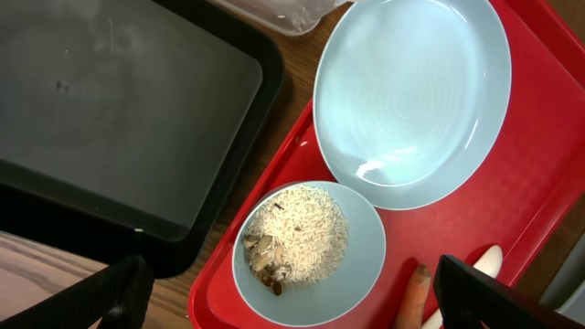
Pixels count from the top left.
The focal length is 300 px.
Gripper frame: the black tray near (111, 109)'s up/down offset from the tool axis?
Answer: Nudge it 14 mm up.
How much must you move, and which ways, to put your fingers on the plate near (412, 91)?
Answer: Estimate: 106 mm to the right, 16 mm up and 192 mm forward.
The red tray near (512, 210): how far in front of the fingers, along the direction the hand points?
Answer: 191 mm or so.
Could you estimate how far the black tray near (111, 109) is from the camera?
Answer: Approximately 219 mm.
Whether the red tray near (512, 210) is to the gripper's right. Answer yes or no.
Answer: yes
Which way is the black tray near (111, 109) from the gripper, left or right?
Answer: Going by the photo, left.
